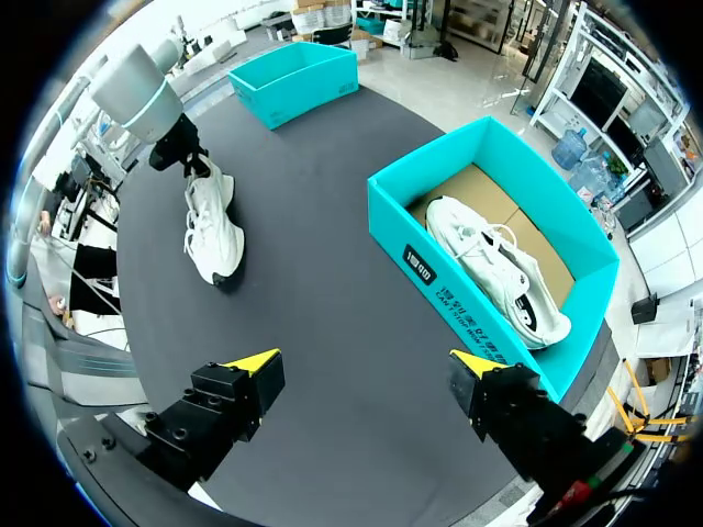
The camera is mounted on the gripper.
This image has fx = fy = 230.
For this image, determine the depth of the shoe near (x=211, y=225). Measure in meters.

About 0.338 m.

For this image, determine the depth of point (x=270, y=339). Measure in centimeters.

About 34.2 cm.

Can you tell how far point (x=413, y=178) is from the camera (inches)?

About 13.0 in.

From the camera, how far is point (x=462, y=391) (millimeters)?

About 95 mm.

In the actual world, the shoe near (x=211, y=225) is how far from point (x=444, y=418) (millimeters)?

About 510 mm.

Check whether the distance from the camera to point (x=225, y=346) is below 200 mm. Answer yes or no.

No.

